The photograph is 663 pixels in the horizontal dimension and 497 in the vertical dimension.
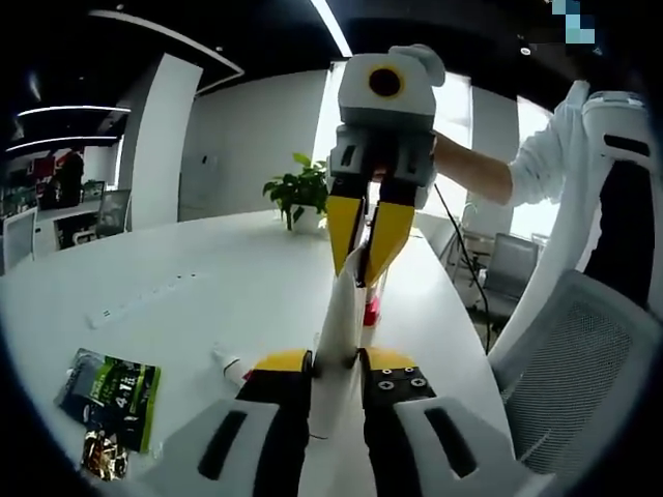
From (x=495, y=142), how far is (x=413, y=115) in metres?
2.610

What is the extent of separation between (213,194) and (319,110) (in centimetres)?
190.5

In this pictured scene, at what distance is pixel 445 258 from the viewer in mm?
2086

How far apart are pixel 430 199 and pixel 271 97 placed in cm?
240.8

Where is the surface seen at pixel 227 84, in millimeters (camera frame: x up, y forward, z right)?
(2632, 2447, -1740)

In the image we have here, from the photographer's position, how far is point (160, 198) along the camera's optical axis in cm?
202.6

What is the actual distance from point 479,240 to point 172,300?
7.540 ft

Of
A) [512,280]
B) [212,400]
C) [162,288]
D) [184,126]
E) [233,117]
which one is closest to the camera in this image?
[212,400]

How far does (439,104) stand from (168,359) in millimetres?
2847

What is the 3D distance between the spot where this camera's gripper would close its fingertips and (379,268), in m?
0.048

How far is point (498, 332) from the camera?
1275mm

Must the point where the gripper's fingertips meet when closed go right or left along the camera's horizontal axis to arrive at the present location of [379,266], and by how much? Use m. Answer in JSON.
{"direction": "right", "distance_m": 0.028}

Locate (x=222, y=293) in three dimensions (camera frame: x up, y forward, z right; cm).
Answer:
(-8.5, 37.1, -21.6)

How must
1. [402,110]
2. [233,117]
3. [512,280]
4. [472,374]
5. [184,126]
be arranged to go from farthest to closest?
[233,117]
[184,126]
[512,280]
[472,374]
[402,110]

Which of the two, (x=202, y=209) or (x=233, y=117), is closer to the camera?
(x=233, y=117)

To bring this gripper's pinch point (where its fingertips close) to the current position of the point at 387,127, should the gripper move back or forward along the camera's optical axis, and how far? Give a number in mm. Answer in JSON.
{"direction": "forward", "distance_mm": 29}

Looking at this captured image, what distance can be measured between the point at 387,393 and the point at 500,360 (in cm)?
32.1

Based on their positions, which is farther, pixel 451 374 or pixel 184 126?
pixel 184 126

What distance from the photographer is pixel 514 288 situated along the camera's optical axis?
1.414 meters

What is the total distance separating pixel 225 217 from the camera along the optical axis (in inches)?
43.50

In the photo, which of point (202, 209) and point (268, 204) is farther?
point (202, 209)

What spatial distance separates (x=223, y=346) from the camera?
242mm

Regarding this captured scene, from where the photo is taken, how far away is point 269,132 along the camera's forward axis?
2449 mm

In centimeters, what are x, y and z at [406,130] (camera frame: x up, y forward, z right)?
(9.4, 15.1, 5.6)

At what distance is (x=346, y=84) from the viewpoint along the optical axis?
13.2 centimetres

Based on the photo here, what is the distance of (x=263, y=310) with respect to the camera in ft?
1.140

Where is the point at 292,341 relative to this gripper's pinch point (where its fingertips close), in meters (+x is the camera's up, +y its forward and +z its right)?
(-0.080, 0.162, -0.059)
